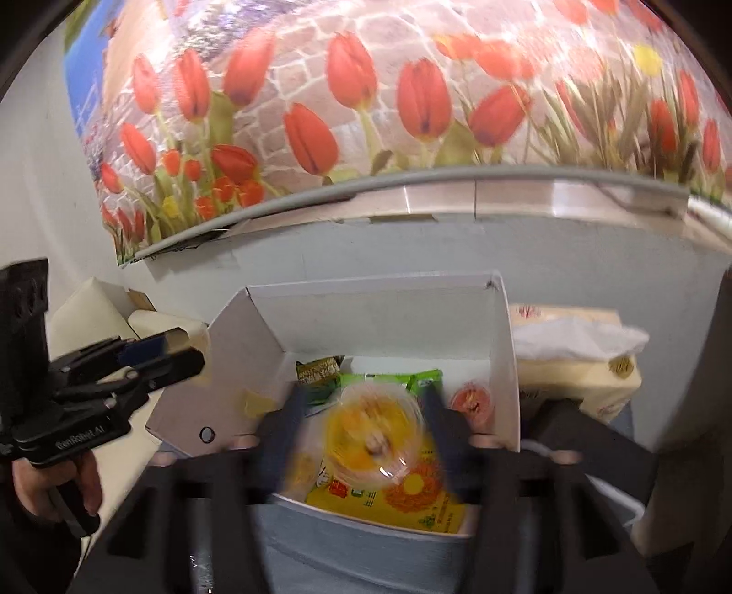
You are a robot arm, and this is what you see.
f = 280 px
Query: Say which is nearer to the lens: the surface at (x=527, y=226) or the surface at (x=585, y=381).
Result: surface at (x=585, y=381)
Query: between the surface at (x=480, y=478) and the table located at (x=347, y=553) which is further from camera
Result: table located at (x=347, y=553)
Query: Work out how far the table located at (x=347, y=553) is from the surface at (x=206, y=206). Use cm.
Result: 51.8
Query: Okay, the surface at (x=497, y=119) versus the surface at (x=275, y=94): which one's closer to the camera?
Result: surface at (x=497, y=119)
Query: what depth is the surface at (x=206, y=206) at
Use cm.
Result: 40.3
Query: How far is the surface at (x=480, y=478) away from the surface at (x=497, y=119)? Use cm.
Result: 31.8
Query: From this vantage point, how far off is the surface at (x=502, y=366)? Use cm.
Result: 19.4
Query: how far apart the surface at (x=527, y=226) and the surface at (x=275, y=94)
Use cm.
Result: 34.7
